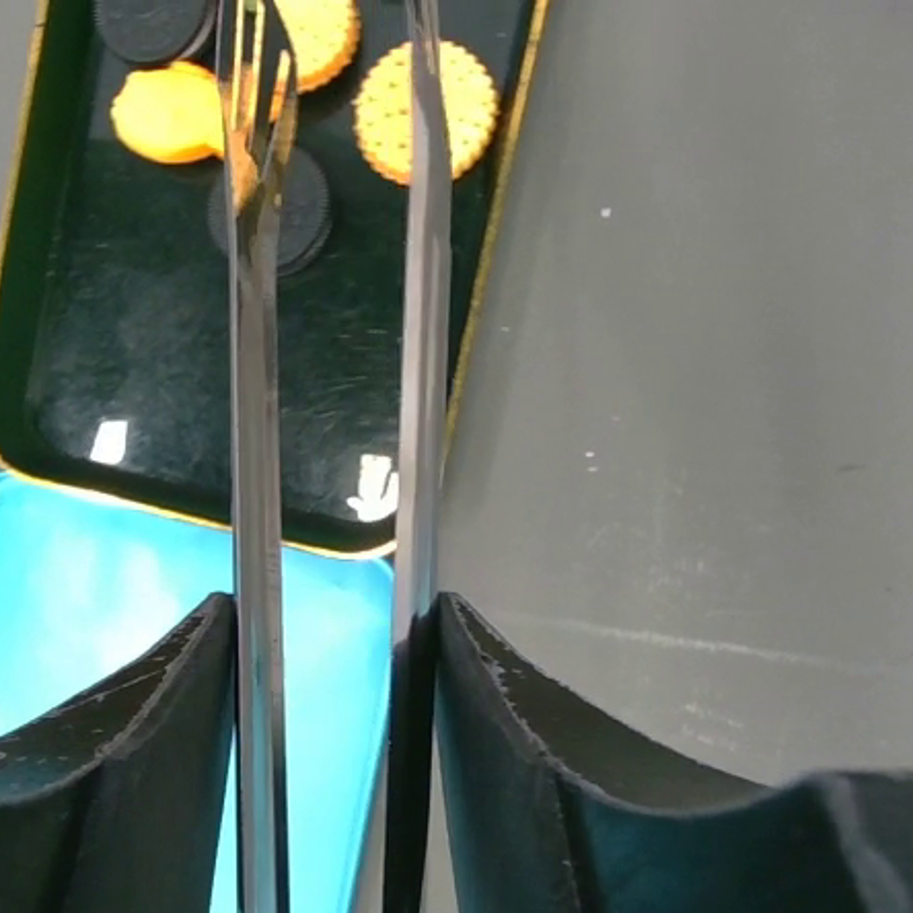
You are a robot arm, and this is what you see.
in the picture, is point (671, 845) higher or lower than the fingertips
lower
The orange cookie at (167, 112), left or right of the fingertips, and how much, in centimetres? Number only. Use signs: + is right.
-6.3
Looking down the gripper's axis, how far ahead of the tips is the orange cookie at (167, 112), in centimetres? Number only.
21.0
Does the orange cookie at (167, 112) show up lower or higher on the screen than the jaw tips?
higher
